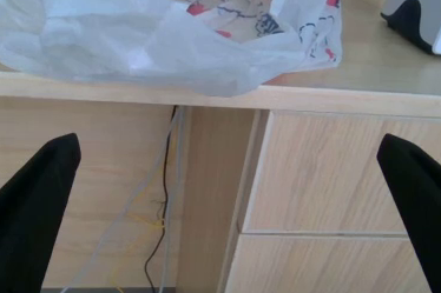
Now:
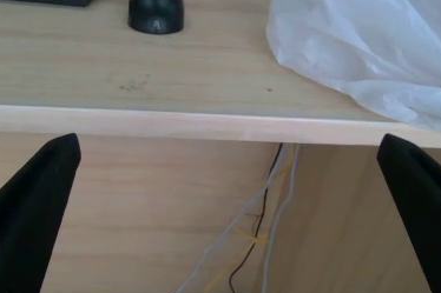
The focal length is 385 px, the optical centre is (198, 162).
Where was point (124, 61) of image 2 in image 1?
out of view
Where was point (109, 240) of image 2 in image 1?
hidden
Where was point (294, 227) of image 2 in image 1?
[184, 214]
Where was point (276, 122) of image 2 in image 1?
out of view
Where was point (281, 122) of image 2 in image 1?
out of view
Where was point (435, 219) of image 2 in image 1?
on the gripper
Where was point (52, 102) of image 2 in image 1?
out of view
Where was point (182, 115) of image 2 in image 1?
out of view
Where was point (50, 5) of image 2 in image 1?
out of view
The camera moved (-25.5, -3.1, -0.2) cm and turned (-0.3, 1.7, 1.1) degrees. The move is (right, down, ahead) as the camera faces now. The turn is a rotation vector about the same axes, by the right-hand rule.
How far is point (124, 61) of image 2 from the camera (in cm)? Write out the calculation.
In image 1: out of view, so can't triangulate
Estimated depth ~ 28.4 cm
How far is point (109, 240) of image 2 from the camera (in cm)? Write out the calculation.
In image 1: hidden, so can't triangulate
Estimated depth ~ 97.5 cm
